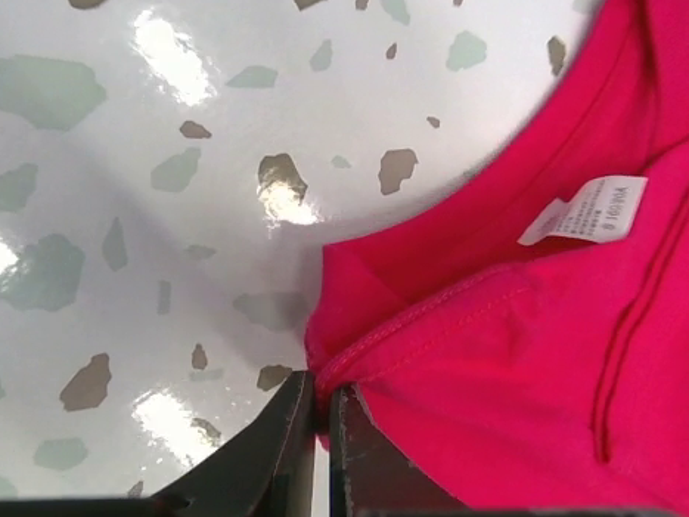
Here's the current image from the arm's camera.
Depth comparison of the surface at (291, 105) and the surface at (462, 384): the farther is the surface at (462, 384).
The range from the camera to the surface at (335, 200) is 0.19 m.
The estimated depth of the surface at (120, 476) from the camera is 0.18 m.
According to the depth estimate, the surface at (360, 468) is 0.08 m from the camera.
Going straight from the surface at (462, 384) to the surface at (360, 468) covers 0.13 m.
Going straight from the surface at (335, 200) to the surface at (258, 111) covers 0.04 m.
